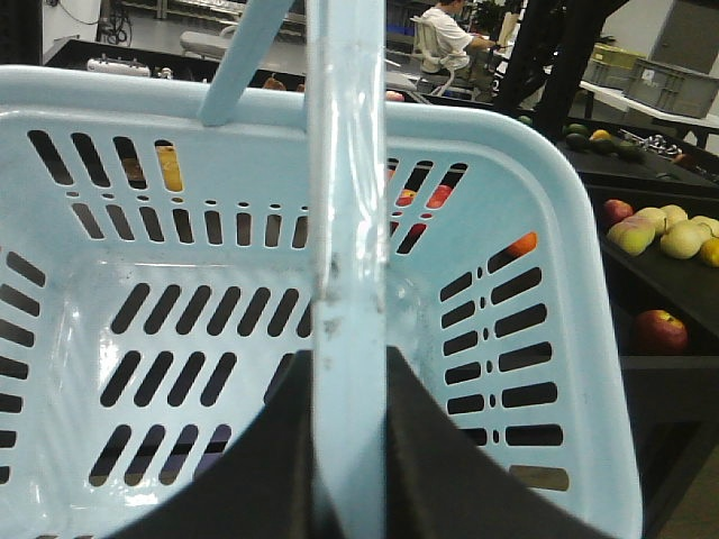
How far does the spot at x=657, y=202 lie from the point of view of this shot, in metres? Depth: 1.557 m.
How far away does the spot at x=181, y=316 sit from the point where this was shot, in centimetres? It's about 32.8 cm away.
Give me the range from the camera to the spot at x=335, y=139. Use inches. I'd estimate 3.6 in.
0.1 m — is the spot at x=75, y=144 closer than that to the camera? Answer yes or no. no
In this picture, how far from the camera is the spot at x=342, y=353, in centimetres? It's about 8.7 cm away.
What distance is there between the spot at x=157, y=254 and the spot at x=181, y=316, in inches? I'd say 1.5 in.
